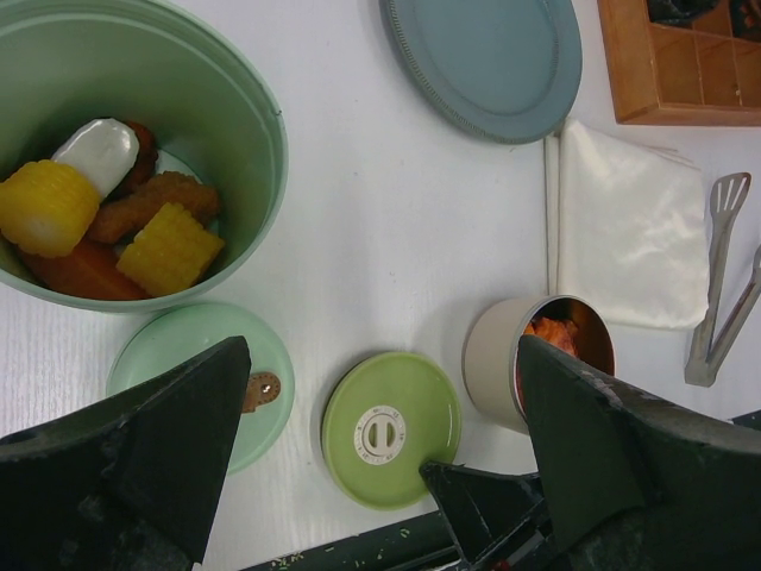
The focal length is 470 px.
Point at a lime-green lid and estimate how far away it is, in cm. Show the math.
Location: (392, 419)
Endpoints: (341, 488), (440, 368)
Size in the image = sqrt((440 - 341)^2 + (488 - 368)^2) = 156 px
Physical size ≈ 11.2 cm
Distance from the camera = focal length * physical size / size in the image = 470 * 11.2 / 156 = 33.7 cm
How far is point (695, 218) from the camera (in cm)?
52.7
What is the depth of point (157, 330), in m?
0.264
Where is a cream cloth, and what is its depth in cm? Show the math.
Location: (627, 244)
Endpoints: (625, 141), (629, 323)
Size in the image = sqrt((629 - 625)^2 + (323 - 141)^2) = 182 px
Physical size ≈ 18.9 cm
Distance from the camera = focal length * physical size / size in the image = 470 * 18.9 / 182 = 48.8 cm
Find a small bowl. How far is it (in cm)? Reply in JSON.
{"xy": [490, 363], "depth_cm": 35.4}
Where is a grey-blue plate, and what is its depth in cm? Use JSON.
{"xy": [495, 64], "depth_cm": 42.0}
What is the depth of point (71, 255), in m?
0.214
